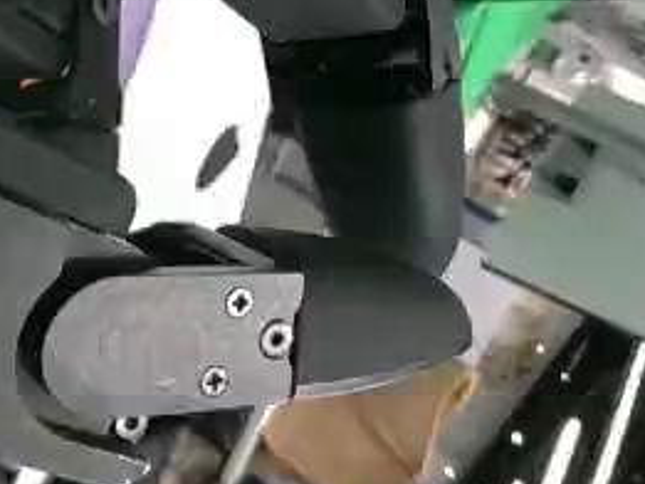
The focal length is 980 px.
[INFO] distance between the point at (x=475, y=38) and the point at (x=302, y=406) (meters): 0.73
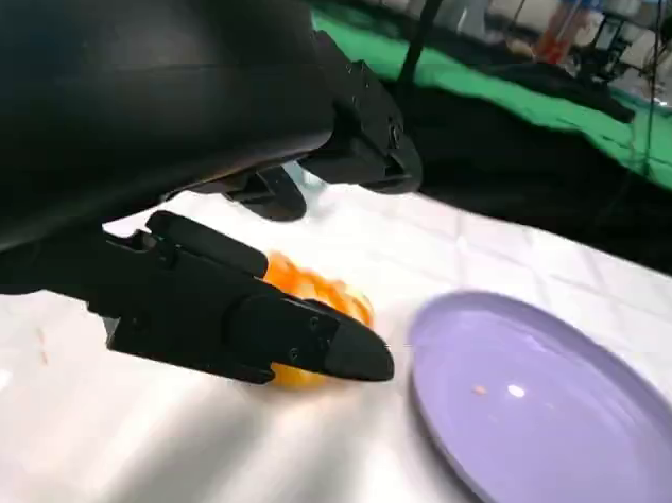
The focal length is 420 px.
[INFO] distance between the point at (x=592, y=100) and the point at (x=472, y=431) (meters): 0.94
